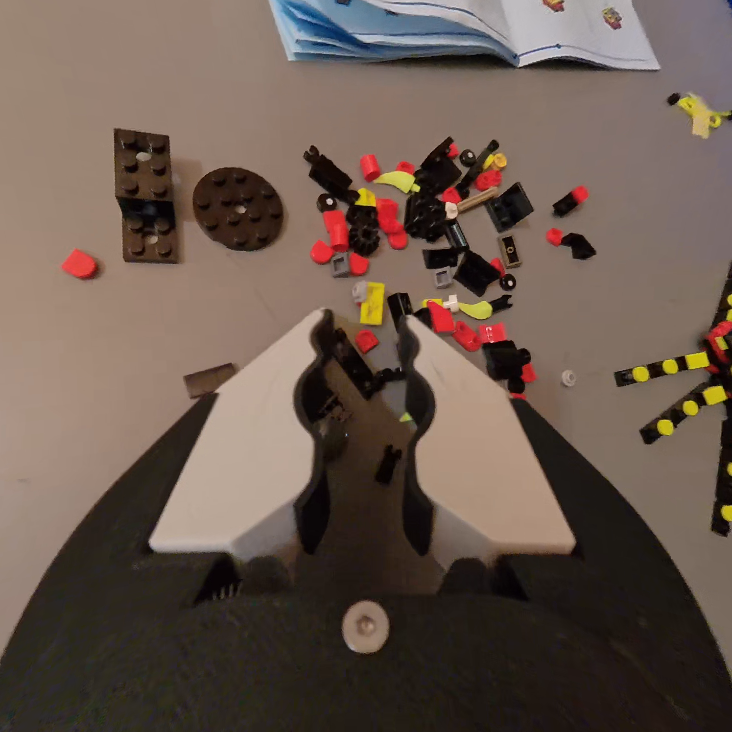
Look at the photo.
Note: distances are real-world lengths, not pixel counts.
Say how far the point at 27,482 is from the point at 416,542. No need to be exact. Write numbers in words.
Eleven centimetres.

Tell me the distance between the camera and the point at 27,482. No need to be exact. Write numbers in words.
Twelve centimetres.

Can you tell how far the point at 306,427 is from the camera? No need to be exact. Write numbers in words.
Nine centimetres.

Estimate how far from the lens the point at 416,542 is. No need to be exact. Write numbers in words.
Eight centimetres.

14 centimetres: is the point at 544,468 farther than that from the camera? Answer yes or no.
No.

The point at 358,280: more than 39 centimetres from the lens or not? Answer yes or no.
No.

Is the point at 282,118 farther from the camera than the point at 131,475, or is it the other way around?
The point at 282,118.

